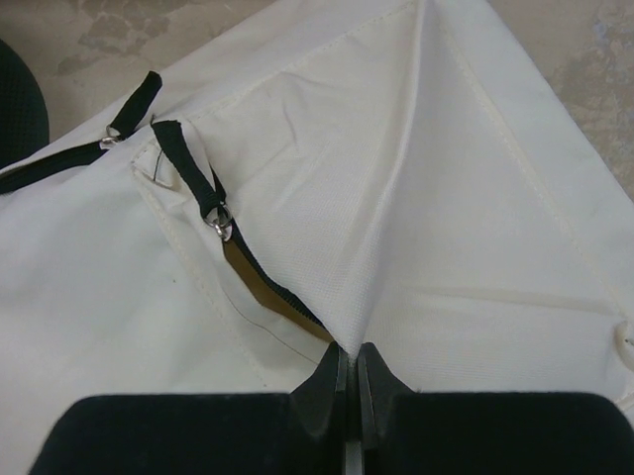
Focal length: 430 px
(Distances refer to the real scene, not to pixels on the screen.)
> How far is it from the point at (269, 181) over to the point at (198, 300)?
~7 cm.
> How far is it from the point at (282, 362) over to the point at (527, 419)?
~21 cm.
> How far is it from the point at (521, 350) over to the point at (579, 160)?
~11 cm.
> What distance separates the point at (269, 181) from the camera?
~22 cm.
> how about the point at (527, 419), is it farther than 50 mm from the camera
No.
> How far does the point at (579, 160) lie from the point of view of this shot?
~22 cm.
